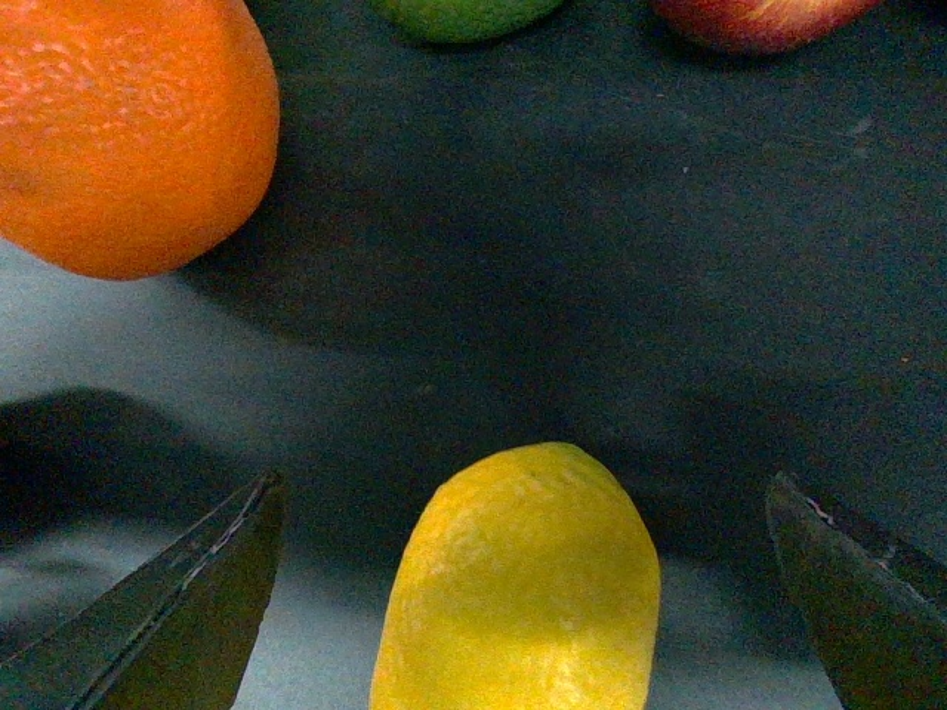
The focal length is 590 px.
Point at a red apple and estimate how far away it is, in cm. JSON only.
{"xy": [725, 25], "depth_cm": 14.2}
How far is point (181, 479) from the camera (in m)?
0.158
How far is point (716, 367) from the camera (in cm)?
14.4
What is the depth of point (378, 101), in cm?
18.1
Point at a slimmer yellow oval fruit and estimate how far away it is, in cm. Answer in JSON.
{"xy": [524, 599], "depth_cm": 9.2}
